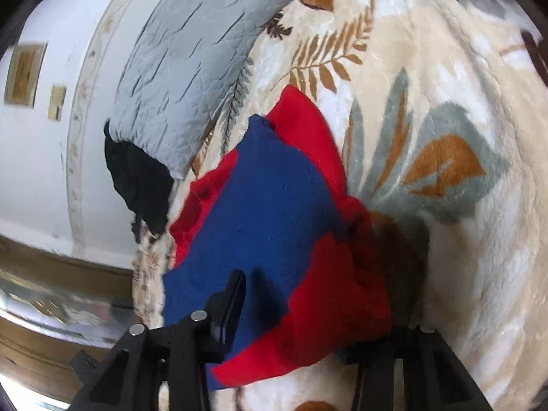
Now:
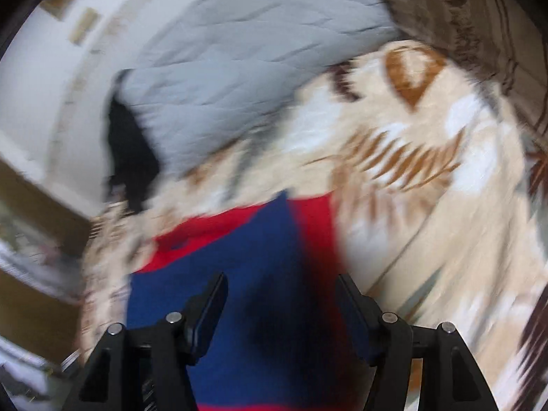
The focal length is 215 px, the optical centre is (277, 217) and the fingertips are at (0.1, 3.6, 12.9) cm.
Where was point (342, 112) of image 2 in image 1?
[284, 44]
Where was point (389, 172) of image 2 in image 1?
[330, 51]
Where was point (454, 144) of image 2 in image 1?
[370, 5]
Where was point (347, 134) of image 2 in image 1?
[292, 53]
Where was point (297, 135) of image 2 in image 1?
[259, 78]
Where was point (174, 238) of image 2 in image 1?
[187, 215]
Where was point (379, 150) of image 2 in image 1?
[318, 46]
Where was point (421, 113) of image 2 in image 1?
[338, 5]
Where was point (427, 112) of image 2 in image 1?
[342, 2]
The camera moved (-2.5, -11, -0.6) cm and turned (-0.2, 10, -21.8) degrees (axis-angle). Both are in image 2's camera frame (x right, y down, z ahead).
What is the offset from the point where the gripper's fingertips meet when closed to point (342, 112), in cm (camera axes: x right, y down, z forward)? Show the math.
Match in image 1: (284, 44)
Lens distortion: too large to triangulate
Estimated depth ≈ 27.1 cm
Right of the camera ≈ 9.4 cm
Down from the camera ≈ -15.1 cm
Offset = (right, down, depth) - fingertips = (9.4, -15.1, 27.1) - (0.1, 3.6, 12.9) = (9.3, -18.7, 14.2) cm
Would the fingertips close on that exact spot? no
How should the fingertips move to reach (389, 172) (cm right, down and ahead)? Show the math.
Match in image 1: (330, 51)
Lens distortion: too large to triangulate
Estimated depth ≈ 20.0 cm
Right of the camera ≈ 11.8 cm
Down from the camera ≈ -4.8 cm
Offset = (right, down, depth) - fingertips = (11.8, -4.8, 20.0) - (0.1, 3.6, 12.9) = (11.7, -8.4, 7.1) cm
Would the fingertips close on that exact spot? no
